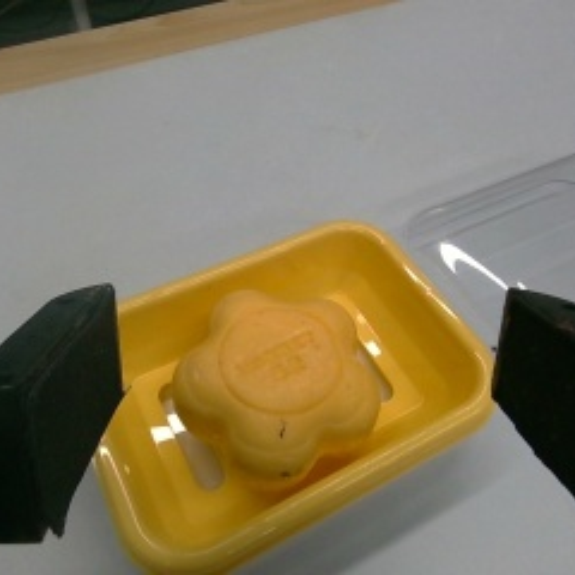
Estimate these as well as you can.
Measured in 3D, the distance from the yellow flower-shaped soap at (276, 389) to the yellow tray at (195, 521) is 5.4 cm.
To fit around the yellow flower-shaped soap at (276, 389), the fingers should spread 5.7 cm.
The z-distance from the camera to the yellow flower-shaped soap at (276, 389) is 15.4 cm.
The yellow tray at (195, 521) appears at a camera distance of 16.7 cm.
